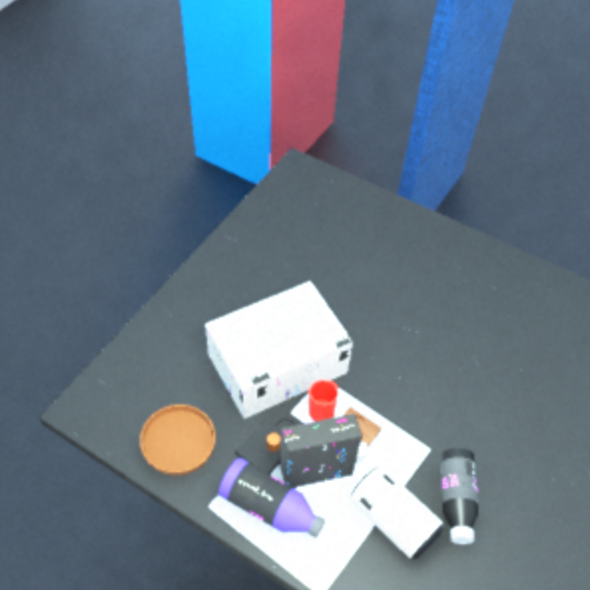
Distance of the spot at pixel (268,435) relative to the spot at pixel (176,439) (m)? 0.141 metres.
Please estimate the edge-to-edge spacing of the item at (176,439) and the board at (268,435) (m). 0.034 metres.
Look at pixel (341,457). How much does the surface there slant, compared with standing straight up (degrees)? 0 deg.
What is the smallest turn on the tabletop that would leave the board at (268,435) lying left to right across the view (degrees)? 52 deg.
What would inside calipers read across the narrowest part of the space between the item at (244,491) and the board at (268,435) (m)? 0.010 metres.
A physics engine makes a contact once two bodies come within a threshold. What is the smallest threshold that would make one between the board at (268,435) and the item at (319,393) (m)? 0.016 metres.
